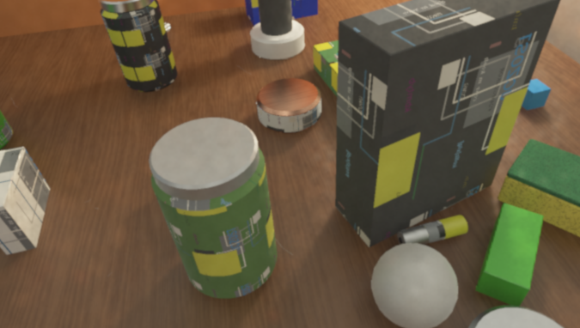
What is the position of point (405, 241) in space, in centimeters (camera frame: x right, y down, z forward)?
(10.8, 7.3, 39.2)

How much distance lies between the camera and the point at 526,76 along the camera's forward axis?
1.180 feet

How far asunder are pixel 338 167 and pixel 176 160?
163 millimetres

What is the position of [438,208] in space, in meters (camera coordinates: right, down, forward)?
(0.152, 0.045, 0.428)

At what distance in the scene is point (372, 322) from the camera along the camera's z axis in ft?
1.157

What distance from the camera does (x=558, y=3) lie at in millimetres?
319

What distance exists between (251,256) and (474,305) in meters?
0.195

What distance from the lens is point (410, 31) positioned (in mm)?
289

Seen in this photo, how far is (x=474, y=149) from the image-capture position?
0.392 meters

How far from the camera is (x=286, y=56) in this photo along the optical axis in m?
0.680

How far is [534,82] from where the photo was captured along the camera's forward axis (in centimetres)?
55.0

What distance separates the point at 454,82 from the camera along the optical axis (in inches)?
12.44

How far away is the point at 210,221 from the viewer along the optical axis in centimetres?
30.0

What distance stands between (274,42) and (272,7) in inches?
2.06

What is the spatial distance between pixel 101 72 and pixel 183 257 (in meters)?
0.463

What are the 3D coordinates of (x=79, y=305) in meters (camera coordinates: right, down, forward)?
(-0.188, 0.126, 0.382)
